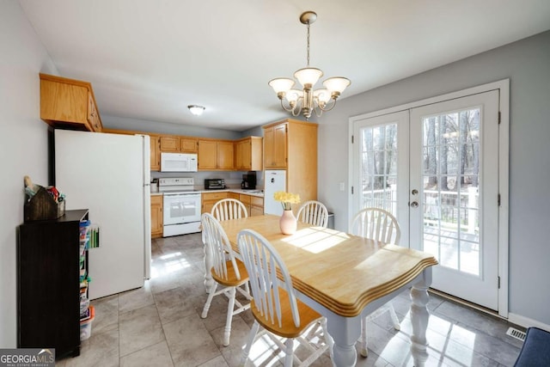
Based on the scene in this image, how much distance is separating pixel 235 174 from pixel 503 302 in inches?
205

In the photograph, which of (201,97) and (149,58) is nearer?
(149,58)

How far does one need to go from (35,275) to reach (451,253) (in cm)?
355

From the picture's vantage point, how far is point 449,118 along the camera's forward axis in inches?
93.2

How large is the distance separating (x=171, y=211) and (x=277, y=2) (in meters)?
4.09

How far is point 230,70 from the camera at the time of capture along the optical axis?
2.52 metres

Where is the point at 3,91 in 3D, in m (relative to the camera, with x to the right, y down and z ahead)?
(-1.55, -0.52, 1.30)

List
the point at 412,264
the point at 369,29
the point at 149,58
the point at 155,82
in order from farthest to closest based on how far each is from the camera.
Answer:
the point at 155,82 > the point at 149,58 > the point at 369,29 > the point at 412,264

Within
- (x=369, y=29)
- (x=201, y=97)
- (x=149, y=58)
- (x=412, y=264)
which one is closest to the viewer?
(x=412, y=264)

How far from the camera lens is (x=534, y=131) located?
188 cm

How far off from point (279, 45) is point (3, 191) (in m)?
2.15

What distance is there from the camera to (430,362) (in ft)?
5.20

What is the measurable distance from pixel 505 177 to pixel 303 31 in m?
2.16

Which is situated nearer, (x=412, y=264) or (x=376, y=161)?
(x=412, y=264)

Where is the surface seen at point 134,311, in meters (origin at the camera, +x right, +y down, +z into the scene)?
(-1.33, 1.22, 2.17)

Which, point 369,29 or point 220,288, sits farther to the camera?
point 220,288

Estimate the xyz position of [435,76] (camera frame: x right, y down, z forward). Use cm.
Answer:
(172, -114, 245)

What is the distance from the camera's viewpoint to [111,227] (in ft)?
8.03

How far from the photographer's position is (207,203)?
5.07 meters

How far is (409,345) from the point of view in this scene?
1.73 metres

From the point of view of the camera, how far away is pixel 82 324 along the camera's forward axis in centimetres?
178

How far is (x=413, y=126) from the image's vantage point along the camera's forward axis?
8.61ft

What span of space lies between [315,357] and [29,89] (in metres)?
2.68
